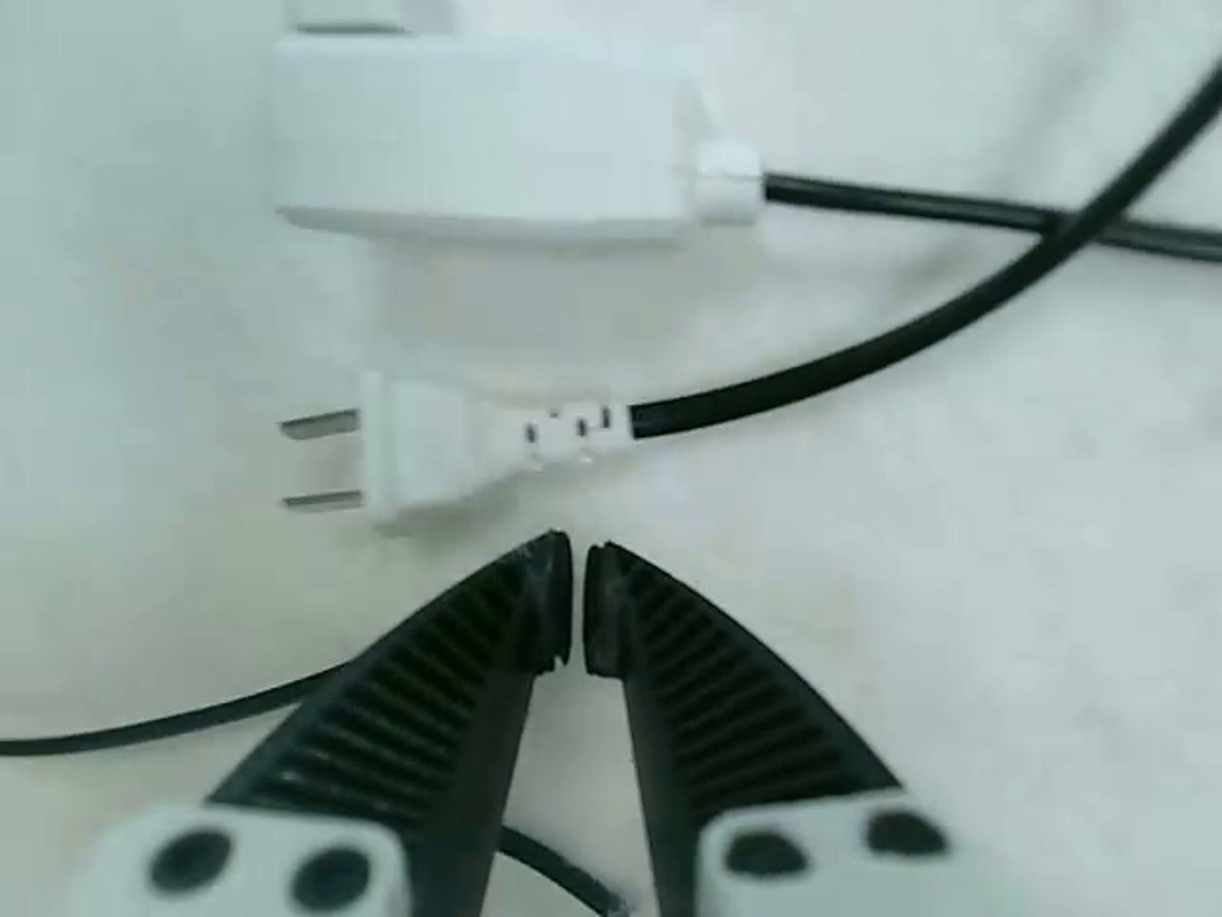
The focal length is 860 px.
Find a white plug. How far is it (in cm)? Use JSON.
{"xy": [440, 444], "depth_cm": 13.6}
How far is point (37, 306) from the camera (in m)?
0.15
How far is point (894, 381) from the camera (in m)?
0.12
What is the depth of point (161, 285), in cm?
14.0
